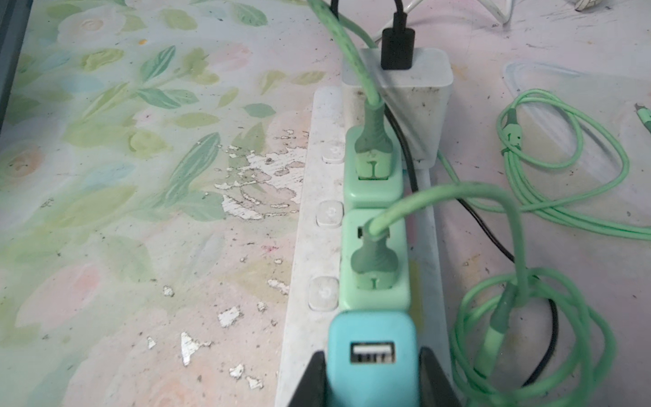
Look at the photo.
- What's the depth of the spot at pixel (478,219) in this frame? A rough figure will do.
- Around 19 centimetres.
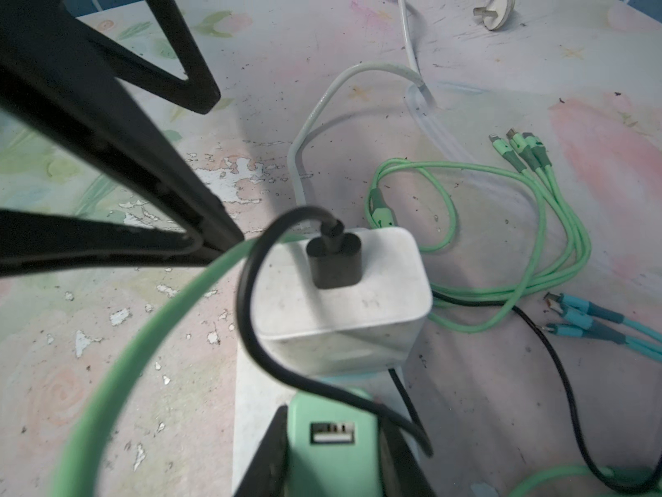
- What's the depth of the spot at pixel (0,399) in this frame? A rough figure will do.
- Around 16 centimetres.
